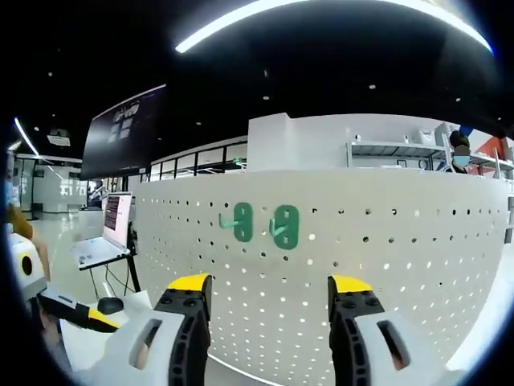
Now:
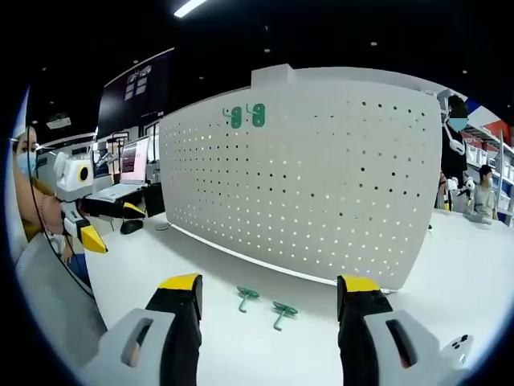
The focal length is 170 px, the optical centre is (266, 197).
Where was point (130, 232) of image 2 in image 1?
[109, 313]
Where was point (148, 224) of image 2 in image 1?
[129, 306]
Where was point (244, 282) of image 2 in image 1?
out of view
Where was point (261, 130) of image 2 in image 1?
[293, 257]
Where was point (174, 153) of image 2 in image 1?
[153, 240]
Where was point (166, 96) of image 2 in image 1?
[151, 147]
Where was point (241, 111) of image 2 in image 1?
[254, 213]
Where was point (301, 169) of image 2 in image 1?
hidden
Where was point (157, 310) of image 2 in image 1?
on the gripper
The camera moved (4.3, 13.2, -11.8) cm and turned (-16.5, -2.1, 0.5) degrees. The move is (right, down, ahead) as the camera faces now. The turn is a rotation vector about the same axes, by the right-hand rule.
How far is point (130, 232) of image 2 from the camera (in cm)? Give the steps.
Same point in image 1: (109, 313)
Lens distortion: too large to triangulate
Depth ≈ 44.8 cm
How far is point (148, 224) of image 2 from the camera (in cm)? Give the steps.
Same point in image 1: (129, 306)
Lens distortion: too large to triangulate
Depth ≈ 53.2 cm
